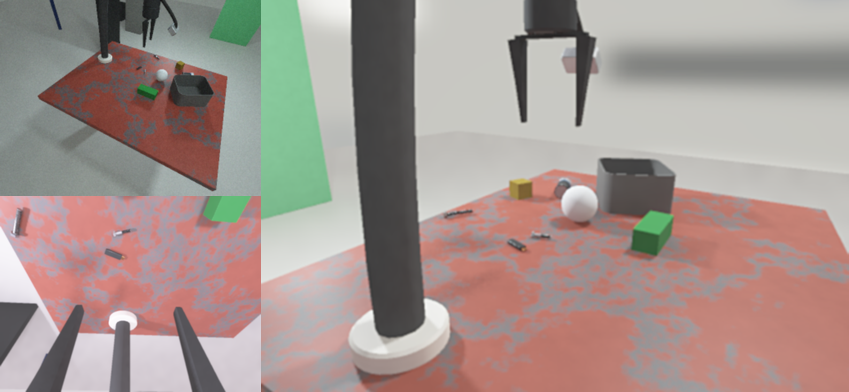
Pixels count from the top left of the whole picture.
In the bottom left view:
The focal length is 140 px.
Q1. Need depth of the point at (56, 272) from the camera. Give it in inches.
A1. about 12.9 inches

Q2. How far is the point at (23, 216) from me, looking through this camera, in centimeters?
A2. about 24.6 centimeters

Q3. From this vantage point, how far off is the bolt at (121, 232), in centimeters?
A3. about 25.7 centimeters

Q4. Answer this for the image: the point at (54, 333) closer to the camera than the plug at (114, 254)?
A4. no

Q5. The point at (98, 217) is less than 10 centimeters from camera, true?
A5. no

